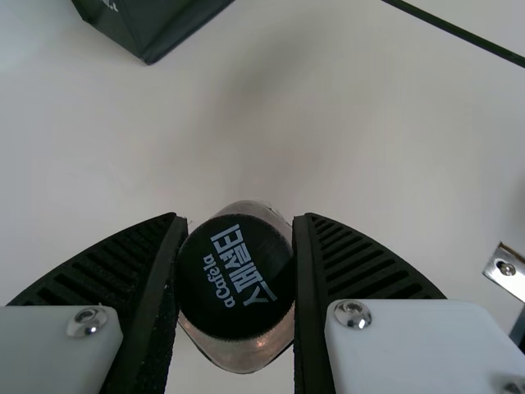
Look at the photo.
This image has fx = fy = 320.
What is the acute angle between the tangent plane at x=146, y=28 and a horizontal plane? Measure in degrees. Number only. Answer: 86
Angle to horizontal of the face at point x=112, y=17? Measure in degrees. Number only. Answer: 83
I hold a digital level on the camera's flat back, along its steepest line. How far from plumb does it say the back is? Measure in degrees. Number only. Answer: 68
